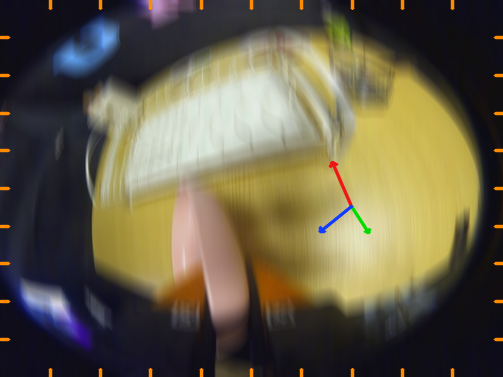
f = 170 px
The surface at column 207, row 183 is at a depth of 9.6in.
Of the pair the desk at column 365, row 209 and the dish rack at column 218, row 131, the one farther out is the dish rack.
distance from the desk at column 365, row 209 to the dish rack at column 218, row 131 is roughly 9.4in
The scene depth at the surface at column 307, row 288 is 6.0in.
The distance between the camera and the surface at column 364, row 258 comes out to 5.4in.
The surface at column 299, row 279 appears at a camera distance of 6.3in.
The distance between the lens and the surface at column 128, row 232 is 11.0in.
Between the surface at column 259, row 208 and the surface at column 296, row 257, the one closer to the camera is the surface at column 296, row 257.
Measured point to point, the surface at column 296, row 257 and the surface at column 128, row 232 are 12.8in apart.
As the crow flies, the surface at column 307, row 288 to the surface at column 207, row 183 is 8.2in.
